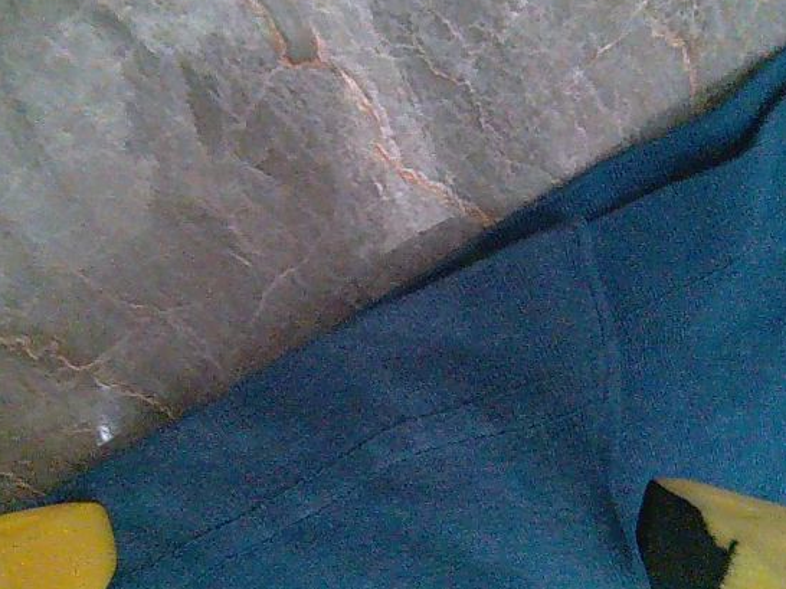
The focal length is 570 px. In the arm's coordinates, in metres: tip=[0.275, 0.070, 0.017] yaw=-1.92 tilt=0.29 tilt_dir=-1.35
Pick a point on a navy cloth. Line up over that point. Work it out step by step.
Navy cloth: pixel (484, 458)
Where the gripper would land: (367, 510)
Offset right in the picture ≈ 0.019 m
Offset up in the picture ≈ 0.010 m
Picture right, in the arm's axes = (cos(yaw), sin(yaw)) = (cos(-1.92), sin(-1.92)) = (-0.342, -0.940)
Picture up, in the arm's axes = (-sin(yaw), cos(yaw)) = (0.940, -0.342)
Move = offset right * picture right + offset up * picture up = 0.019 * (-0.342, -0.940) + 0.010 * (0.940, -0.342) = (0.003, -0.021) m
New position = tip + move = (0.275, 0.070) + (0.003, -0.021) = (0.278, 0.049) m
Distance to move = sqrt(0.003^2 + (-0.021)^2) = 0.021 m
Lined up before the move (within 0.02 m)? 0.021 >= 0.02, so no
